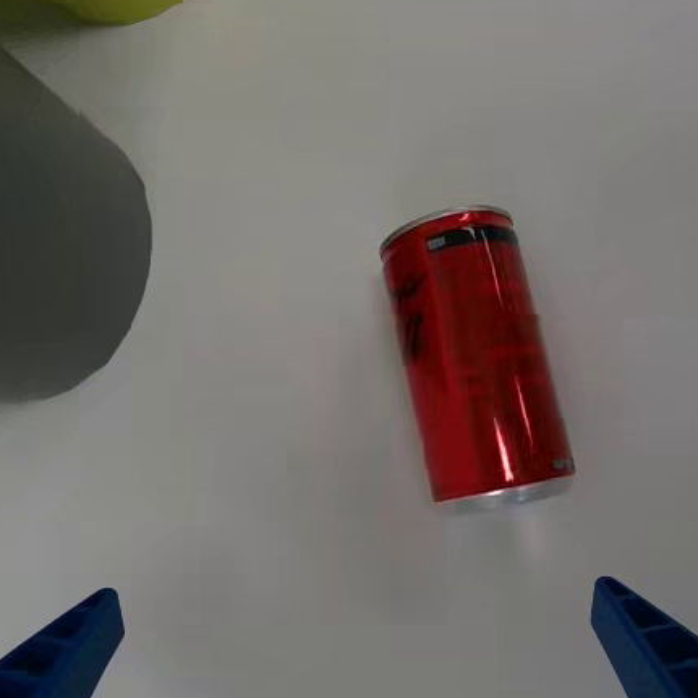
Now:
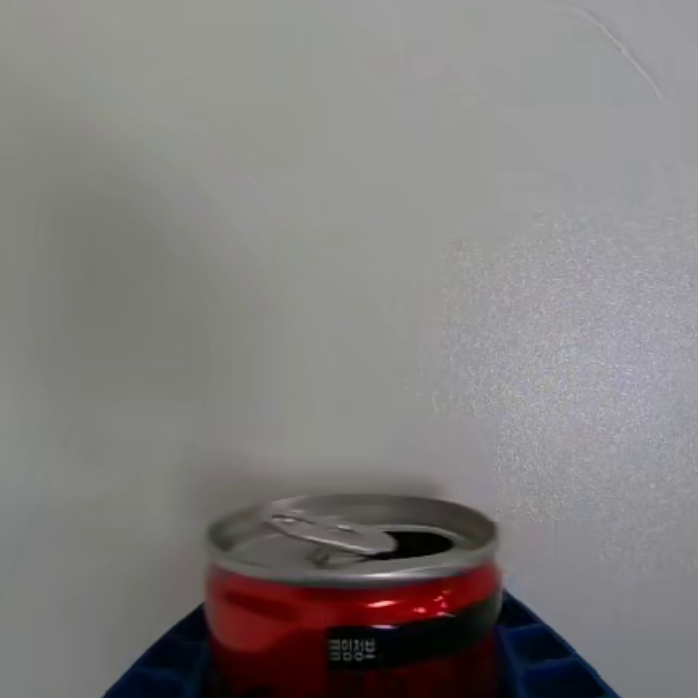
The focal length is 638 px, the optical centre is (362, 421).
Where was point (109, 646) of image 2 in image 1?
[351, 366]
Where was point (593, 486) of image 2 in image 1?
[581, 210]
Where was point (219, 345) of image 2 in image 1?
[381, 204]
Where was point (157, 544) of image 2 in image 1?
[367, 307]
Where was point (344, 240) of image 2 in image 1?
[430, 137]
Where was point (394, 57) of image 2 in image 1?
[437, 52]
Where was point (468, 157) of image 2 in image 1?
[480, 81]
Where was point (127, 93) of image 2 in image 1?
[322, 110]
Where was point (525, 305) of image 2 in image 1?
[523, 136]
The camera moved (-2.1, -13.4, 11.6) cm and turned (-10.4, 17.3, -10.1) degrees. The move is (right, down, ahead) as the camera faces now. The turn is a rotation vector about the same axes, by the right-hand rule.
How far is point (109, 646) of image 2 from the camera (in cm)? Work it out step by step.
In image 1: (351, 366)
Lens distortion: small
Without the rotation = (351, 366) rotated by (10.4, -17.3, 10.1) degrees = (170, 221)
Disparity in y = 221 - 646 = -425 px
Pixels from centre = 221 - 421 = -200 px
Depth = (focal length · move down - pixels from centre · move ahead) / disparity = (638 · (-13.4) - (-200) · 11.6) / (-425) = (-8549.2 - (-2320)) / (-425) = -6229.2 / (-425) = 14.7 cm
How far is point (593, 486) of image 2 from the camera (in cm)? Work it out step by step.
In image 1: (581, 210)
Lens distortion: small
Without the rotation = (581, 210) rotated by (10.4, -17.3, 10.1) degrees = (432, 117)
Disparity in y = 117 - 486 = -369 px
Pixels from centre = 117 - 421 = -304 px
Depth = (focal length · move down - pixels from centre · move ahead) / disparity = (638 · (-13.4) - (-304) · 11.6) / (-369) = (-8549.2 - (-3526.4)) / (-369) = -5022.8 / (-369) = 13.6 cm
